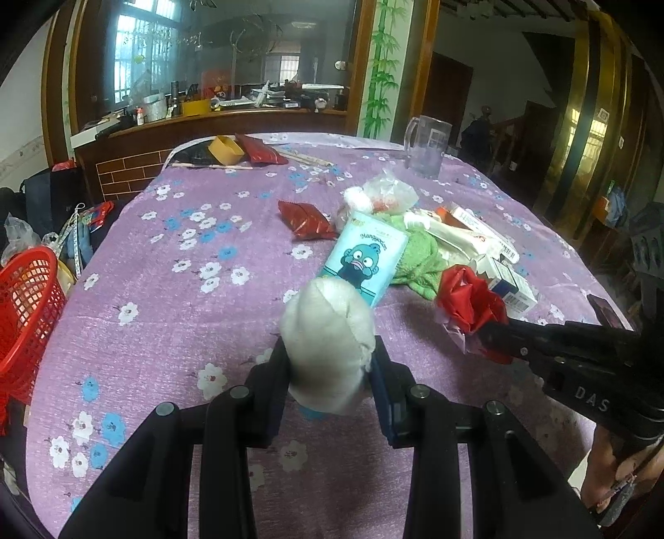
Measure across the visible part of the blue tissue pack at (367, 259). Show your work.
Physical span ≈ 5.5 cm
Opposite edges: (336, 243), (394, 273)
Span in pixels = √((394 − 336)² + (273 − 243)²) = 65 px
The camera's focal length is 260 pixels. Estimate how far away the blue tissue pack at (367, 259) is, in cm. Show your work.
Distance = focal length × physical span ÷ span in pixels = 260 × 5.5 ÷ 65 = 22.0 cm
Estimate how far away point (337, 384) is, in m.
0.099
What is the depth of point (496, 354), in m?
0.139
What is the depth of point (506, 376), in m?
0.175
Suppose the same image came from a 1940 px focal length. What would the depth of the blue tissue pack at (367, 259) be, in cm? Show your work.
Distance = focal length × physical span ÷ span in pixels = 1940 × 5.5 ÷ 65 = 164.2 cm
